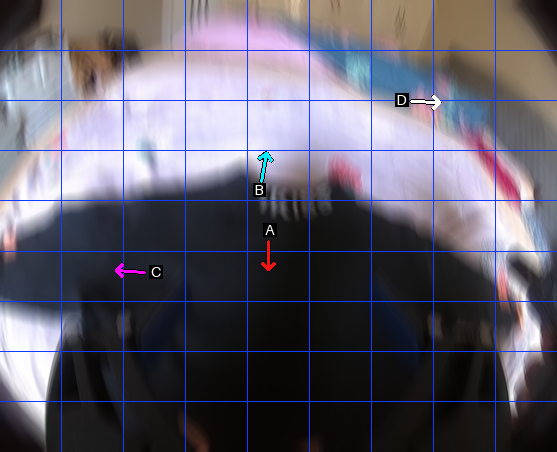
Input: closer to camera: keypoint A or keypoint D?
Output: Keypoint A
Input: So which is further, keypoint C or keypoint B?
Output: Keypoint B
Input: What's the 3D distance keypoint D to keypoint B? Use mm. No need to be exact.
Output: 972 mm
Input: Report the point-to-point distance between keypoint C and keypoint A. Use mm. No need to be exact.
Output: 155 mm
